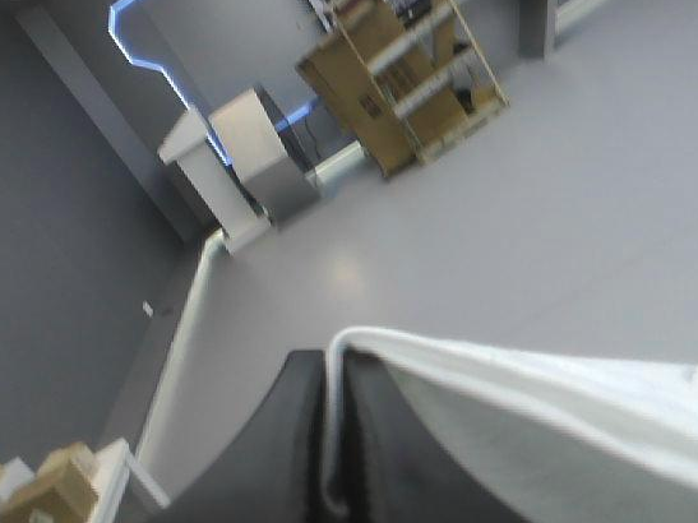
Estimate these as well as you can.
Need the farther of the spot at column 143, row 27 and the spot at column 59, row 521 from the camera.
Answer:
the spot at column 143, row 27
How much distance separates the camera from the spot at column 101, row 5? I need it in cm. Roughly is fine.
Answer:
506 centimetres
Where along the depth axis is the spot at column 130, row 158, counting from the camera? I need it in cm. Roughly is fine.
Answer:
550 centimetres
